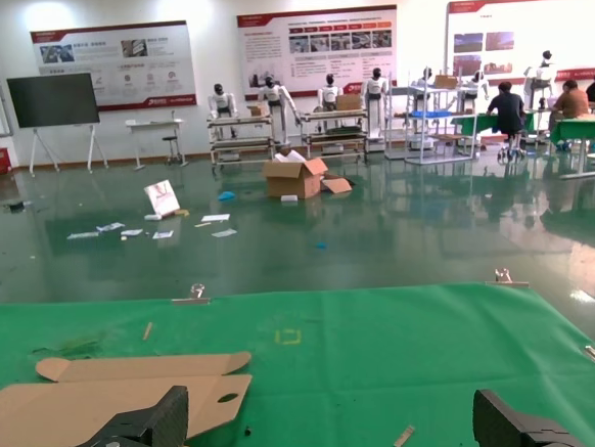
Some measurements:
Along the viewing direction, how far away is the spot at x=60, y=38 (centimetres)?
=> About 602.0 cm from the camera.
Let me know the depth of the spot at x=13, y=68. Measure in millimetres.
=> The spot at x=13, y=68 sits about 6113 mm away.
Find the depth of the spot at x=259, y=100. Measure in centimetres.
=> It's 650.7 cm away.
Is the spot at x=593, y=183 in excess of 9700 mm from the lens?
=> no
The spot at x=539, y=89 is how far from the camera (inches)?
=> It's roughly 235.7 in from the lens.
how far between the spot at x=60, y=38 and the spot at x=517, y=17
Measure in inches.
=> It comes to 267.2 in.
